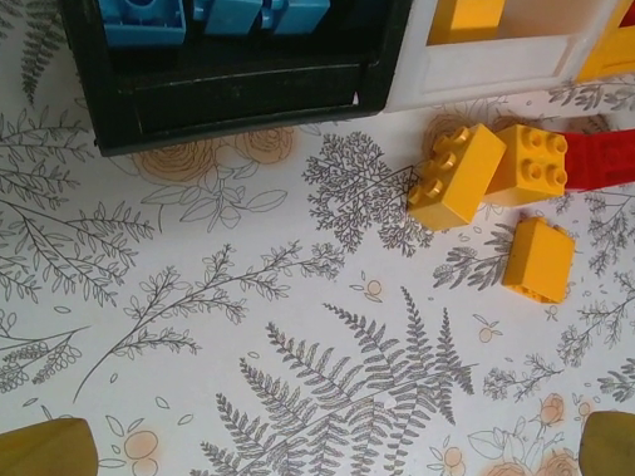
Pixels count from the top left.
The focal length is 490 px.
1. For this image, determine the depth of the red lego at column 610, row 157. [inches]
I'd say 11.1 inches.
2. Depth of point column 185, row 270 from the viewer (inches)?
Looks like 8.3 inches.
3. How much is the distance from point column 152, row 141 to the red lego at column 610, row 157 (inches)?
Approximately 10.0 inches.
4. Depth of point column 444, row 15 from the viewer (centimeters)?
The camera is 25.2 centimeters from point column 444, row 15.
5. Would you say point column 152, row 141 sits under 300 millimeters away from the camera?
Yes
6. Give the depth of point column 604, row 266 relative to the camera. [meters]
I'd estimate 0.304 meters.
